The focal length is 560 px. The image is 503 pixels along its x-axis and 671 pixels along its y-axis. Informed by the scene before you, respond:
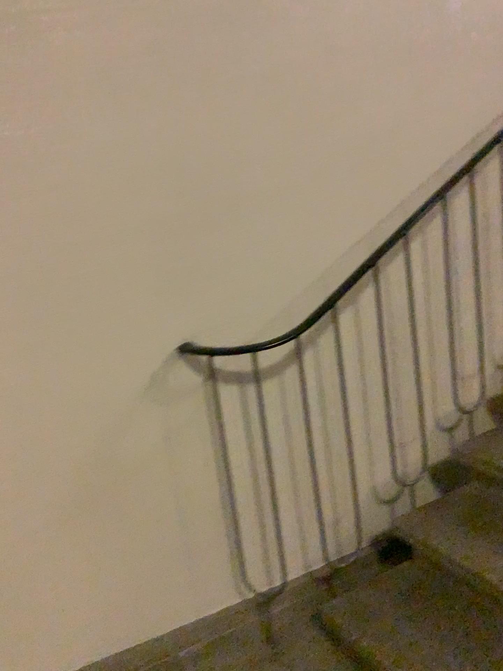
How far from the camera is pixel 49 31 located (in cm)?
150

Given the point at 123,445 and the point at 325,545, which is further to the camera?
the point at 325,545

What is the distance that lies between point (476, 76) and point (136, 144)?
1340 mm

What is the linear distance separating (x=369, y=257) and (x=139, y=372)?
0.91m

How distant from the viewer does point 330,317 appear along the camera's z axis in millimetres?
1976

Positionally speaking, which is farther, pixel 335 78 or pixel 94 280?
pixel 335 78

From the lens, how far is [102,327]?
1.66 m

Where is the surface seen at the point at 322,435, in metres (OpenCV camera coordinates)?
(0.26, 0.39, 2.03)

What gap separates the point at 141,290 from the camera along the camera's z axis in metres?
1.69

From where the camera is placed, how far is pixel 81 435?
168cm

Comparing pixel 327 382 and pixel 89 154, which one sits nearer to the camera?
pixel 89 154

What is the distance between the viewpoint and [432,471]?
2285mm

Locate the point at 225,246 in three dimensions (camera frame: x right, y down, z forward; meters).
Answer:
(-0.08, -0.26, 1.78)

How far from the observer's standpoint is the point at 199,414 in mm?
1824

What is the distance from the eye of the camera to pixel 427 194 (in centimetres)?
208

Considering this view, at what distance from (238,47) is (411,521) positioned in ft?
5.30

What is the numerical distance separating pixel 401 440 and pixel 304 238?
0.90 meters

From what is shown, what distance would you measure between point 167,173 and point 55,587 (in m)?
1.31

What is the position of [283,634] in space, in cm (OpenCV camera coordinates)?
(11, 102, 186)

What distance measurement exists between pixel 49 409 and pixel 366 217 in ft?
4.04

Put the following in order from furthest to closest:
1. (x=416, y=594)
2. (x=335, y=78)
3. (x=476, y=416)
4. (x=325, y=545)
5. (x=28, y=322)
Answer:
(x=476, y=416) > (x=325, y=545) > (x=335, y=78) > (x=416, y=594) > (x=28, y=322)

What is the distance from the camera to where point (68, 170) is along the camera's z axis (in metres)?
1.56

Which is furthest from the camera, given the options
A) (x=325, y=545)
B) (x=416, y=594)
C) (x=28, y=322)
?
(x=325, y=545)
